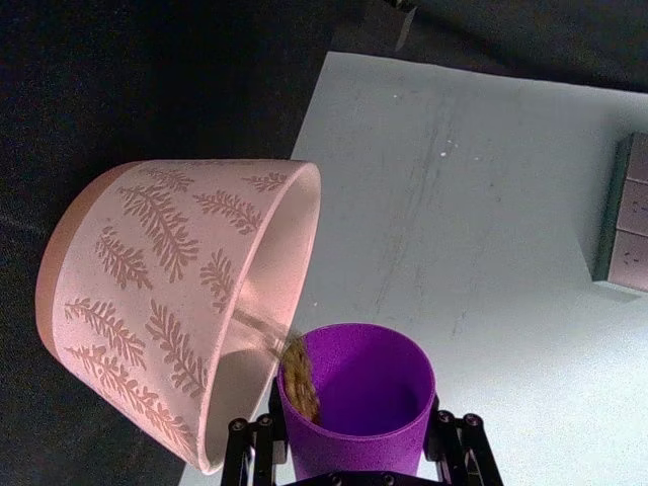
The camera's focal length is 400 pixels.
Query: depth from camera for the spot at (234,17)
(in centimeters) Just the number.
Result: 22.1
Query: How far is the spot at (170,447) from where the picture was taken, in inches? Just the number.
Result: 5.4
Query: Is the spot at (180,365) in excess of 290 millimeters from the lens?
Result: No
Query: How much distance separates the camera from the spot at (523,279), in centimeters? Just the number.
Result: 67.8
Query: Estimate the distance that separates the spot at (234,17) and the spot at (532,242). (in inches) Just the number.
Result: 25.0
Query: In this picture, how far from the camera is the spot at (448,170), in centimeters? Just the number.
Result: 71.9
